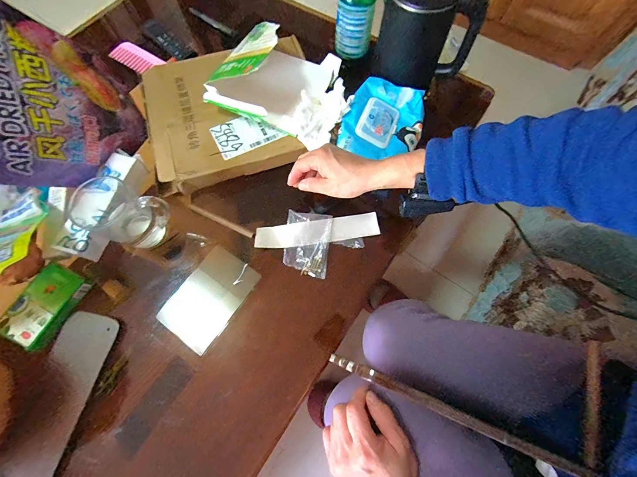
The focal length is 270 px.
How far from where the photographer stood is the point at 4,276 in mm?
400

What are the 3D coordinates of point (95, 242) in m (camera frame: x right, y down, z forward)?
(-0.363, 0.007, 0.439)

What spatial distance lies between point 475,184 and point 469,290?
68.9 centimetres

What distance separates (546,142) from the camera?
270 mm

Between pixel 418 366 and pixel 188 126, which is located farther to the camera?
pixel 188 126

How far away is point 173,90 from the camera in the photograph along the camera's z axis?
523mm

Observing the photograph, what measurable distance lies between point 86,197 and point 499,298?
2.692 ft

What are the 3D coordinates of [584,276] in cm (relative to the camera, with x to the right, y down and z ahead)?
(50.7, 7.2, 51.4)

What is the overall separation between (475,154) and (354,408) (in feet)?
1.049

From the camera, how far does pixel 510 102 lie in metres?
1.680

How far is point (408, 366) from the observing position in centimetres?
36.9

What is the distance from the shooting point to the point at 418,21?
474 millimetres

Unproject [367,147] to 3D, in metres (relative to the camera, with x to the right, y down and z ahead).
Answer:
(0.083, -0.153, 0.455)

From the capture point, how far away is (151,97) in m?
0.516

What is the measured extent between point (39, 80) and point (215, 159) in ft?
0.826

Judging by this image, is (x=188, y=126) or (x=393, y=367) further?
(x=188, y=126)

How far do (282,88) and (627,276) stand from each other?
771mm

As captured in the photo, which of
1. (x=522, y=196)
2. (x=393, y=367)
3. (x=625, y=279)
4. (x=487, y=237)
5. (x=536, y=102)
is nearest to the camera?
(x=522, y=196)

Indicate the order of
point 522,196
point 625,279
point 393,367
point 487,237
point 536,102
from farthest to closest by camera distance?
point 536,102
point 487,237
point 625,279
point 393,367
point 522,196

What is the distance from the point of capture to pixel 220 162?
1.523 ft

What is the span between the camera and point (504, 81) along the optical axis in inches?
62.23

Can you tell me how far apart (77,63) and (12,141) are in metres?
0.189

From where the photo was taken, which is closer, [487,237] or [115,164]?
[115,164]
